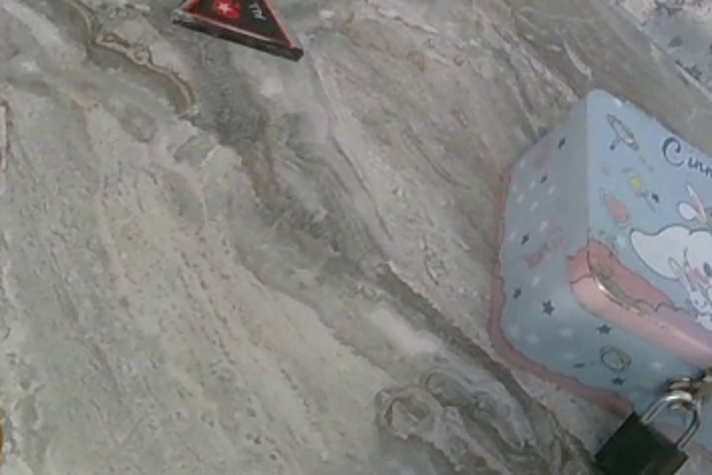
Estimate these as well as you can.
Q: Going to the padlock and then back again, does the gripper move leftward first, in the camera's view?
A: no
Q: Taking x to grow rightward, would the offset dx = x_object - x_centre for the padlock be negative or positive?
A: positive
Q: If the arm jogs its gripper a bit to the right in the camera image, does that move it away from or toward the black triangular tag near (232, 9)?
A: away from
